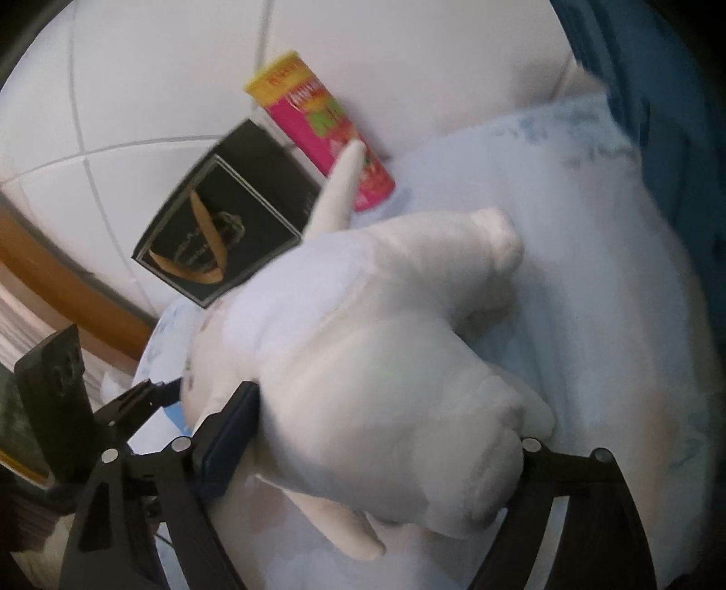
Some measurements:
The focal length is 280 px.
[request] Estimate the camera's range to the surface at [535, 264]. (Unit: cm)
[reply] 17.6 cm
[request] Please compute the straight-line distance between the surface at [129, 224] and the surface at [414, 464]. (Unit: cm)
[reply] 72.4 cm
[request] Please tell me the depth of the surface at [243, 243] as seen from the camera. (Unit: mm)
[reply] 365 mm
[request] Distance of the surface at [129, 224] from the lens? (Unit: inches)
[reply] 18.6 in
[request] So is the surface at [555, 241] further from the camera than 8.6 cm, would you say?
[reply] Yes
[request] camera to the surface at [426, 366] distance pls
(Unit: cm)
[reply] 8.6 cm
